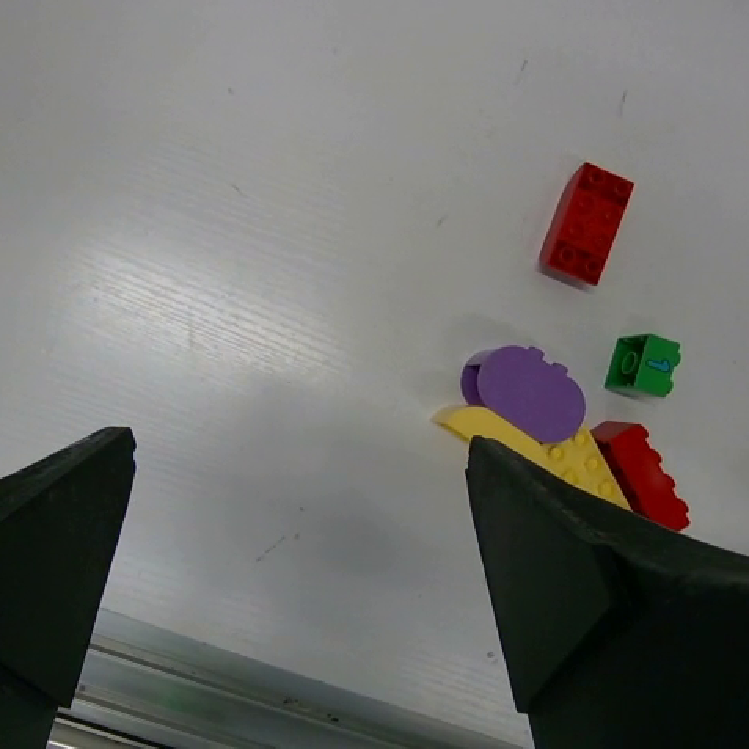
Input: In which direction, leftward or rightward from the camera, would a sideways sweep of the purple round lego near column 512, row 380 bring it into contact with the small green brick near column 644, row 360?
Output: Rightward
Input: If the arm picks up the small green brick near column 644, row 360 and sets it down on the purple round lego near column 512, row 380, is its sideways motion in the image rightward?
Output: No
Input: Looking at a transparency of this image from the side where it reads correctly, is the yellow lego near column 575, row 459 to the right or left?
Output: Right
